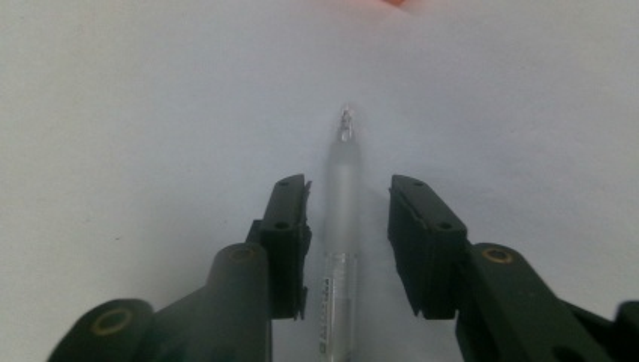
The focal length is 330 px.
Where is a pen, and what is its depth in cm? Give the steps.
Location: (342, 227)
Endpoints: (324, 233), (358, 234)
Apparent size = √((358 - 324)² + (234 - 233)²) = 34 px
True size ≈ 1.2 cm
Depth = focal length · true size / apparent size = 330 · 1.2 / 34 = 11.6 cm
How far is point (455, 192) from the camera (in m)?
0.122
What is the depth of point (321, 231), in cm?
12.1
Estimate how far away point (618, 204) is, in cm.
11.8
